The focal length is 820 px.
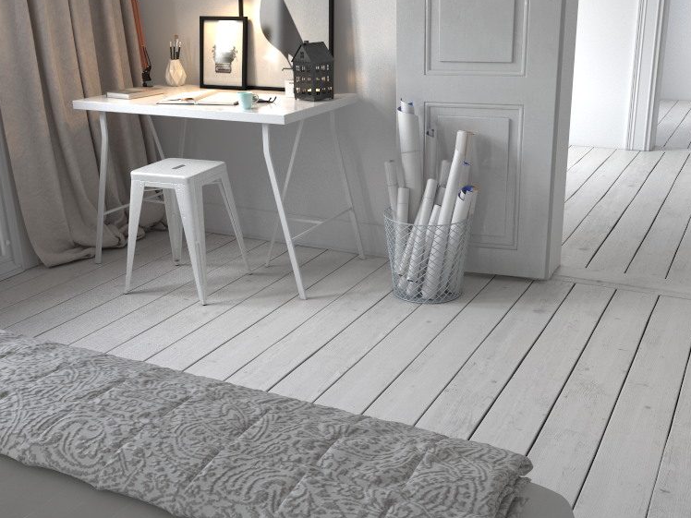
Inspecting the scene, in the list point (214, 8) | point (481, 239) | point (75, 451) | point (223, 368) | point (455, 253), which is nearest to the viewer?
point (75, 451)

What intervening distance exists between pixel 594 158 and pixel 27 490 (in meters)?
5.32

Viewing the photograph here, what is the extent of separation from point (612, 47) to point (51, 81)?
411cm

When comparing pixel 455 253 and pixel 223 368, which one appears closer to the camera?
pixel 223 368

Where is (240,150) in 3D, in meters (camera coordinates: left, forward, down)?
(0.53, 4.15, -0.54)

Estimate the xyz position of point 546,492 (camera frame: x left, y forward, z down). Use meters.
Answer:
(-0.31, 1.26, 0.36)

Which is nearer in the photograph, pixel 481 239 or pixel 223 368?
pixel 223 368

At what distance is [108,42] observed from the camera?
396 centimetres

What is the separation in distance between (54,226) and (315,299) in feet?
4.48

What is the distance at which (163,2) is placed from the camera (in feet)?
13.4

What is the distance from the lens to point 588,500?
82.2 inches

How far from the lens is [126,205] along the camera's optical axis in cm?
398

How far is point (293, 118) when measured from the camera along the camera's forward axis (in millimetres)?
3240

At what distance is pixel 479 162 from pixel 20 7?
2061 millimetres

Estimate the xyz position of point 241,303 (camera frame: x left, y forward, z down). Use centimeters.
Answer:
(43, 343, 18)

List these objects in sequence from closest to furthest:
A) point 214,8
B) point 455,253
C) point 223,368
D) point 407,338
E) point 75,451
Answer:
point 75,451
point 223,368
point 407,338
point 455,253
point 214,8

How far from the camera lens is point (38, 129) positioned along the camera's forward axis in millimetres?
3707

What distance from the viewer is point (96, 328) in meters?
3.22

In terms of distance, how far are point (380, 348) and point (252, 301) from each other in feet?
2.33

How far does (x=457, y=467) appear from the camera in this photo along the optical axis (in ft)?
3.97

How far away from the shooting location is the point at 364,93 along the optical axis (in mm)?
3738

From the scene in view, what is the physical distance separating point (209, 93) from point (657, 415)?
2.28 m

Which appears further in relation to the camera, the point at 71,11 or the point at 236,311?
the point at 71,11
